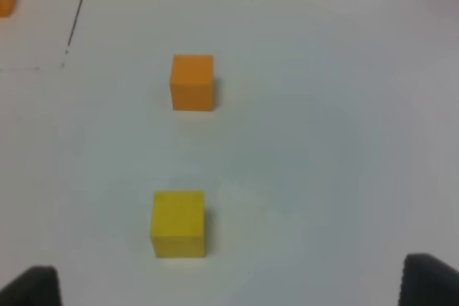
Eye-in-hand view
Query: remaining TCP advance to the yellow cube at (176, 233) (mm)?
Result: 202
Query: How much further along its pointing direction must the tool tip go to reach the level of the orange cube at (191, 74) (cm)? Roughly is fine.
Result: 34
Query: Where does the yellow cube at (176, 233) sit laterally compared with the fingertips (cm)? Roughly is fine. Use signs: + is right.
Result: -2
